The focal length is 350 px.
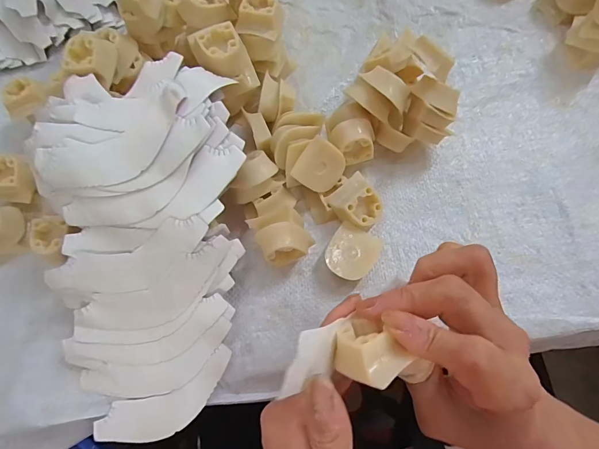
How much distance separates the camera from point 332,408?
15.5 centimetres

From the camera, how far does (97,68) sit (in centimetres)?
27.6

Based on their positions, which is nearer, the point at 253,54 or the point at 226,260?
the point at 226,260

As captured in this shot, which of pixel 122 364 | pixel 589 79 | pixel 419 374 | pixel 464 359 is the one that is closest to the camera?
pixel 464 359

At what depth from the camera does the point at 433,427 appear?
0.588 feet

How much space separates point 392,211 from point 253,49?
0.195 metres

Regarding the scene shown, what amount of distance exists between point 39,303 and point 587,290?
46.0 cm

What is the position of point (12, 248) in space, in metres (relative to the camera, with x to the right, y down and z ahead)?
(-0.249, 0.021, 0.306)

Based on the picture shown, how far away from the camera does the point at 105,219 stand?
0.828 feet

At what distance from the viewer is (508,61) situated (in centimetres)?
36.0

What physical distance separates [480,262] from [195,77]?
0.735 feet

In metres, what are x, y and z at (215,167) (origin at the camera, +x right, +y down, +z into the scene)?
(-0.061, -0.041, 0.254)

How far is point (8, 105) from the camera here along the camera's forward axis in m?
0.320

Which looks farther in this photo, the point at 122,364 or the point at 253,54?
the point at 253,54

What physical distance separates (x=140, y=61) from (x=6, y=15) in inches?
6.69

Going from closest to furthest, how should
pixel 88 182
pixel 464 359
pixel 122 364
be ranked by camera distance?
pixel 464 359
pixel 88 182
pixel 122 364

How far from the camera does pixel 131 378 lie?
275 millimetres

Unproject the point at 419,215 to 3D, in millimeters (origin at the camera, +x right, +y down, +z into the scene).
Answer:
(108, -8, 318)

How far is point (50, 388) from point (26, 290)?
0.087m

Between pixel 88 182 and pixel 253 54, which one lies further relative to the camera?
pixel 253 54

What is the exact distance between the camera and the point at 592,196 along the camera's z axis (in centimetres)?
31.5

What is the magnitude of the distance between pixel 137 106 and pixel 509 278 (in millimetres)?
322

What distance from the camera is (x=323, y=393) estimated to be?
155 millimetres
